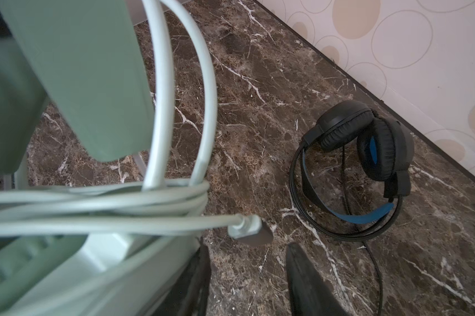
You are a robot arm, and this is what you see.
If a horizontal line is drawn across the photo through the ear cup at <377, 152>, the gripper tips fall below it.
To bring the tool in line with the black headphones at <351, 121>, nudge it right.
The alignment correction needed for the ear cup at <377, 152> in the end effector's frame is 0.212 m to the right and 0.059 m down.
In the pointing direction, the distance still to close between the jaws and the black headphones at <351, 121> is 0.221 m.
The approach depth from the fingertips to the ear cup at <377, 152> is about 0.206 m.
